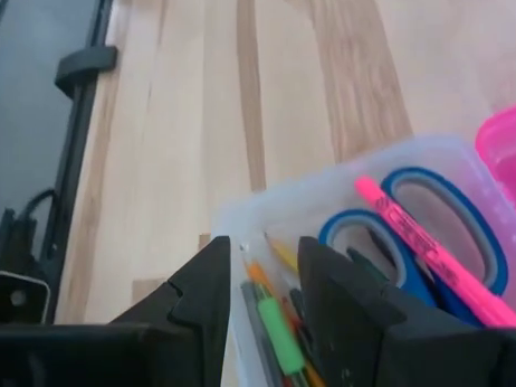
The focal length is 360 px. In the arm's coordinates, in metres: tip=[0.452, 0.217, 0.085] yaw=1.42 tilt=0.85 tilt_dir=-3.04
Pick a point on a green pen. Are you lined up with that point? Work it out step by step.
Green pen: at (276, 331)
Going straight down, the gripper lands at: (299, 301)
Offset right in the image: about -0.012 m
Offset up in the image: about -0.015 m
Image right, in the arm's axes = (cos(yaw), sin(yaw)) = (cos(1.42), sin(1.42)) = (0.150, 0.989)
Image up, in the arm's axes = (-sin(yaw), cos(yaw)) = (-0.989, 0.150)
Move = offset right * image right + offset up * image up = -0.012 * (0.150, 0.989) + (-0.015) * (-0.989, 0.150) = (0.013, -0.014) m
Target = tip + move = (0.452, 0.217) + (0.013, -0.014) = (0.465, 0.203) m
Distance to move = sqrt(0.013^2 + (-0.014)^2) = 0.019 m
Lined up (within 0.02 m)? 0.019 < 0.02, so yes
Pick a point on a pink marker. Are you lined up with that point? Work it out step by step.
Pink marker: at (426, 253)
Going straight down, the gripper lands at: (299, 301)
Offset right in the image: about 0.061 m
Offset up in the image: about 0.014 m
Image right, in the arm's axes = (cos(yaw), sin(yaw)) = (cos(1.42), sin(1.42)) = (0.150, 0.989)
Image up, in the arm's axes = (-sin(yaw), cos(yaw)) = (-0.989, 0.150)
Move = offset right * image right + offset up * image up = 0.061 * (0.150, 0.989) + 0.014 * (-0.989, 0.150) = (-0.005, 0.062) m
Target = tip + move = (0.452, 0.217) + (-0.005, 0.062) = (0.447, 0.279) m
Distance to move = sqrt((-0.005)^2 + 0.062^2) = 0.062 m
Lined up (within 0.02 m)? 0.062 >= 0.02, so no
